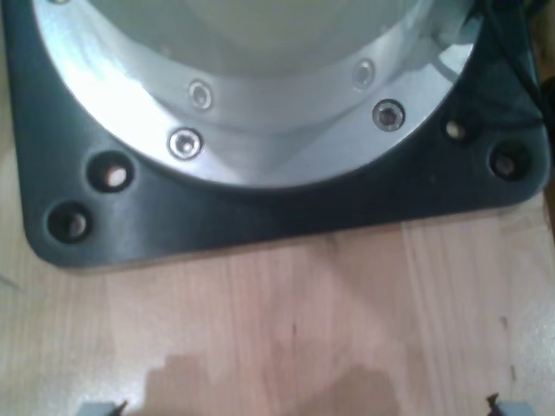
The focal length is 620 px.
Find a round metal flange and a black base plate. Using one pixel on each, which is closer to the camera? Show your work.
Round metal flange: pixel (259, 129), depth ~ 12.7 cm
Black base plate: pixel (168, 214), depth ~ 17.1 cm
Comparison: 12.7 < 17.1
Closer to the camera: round metal flange
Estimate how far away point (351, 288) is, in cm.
17.7
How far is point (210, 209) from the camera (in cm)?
16.2
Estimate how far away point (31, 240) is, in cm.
16.9
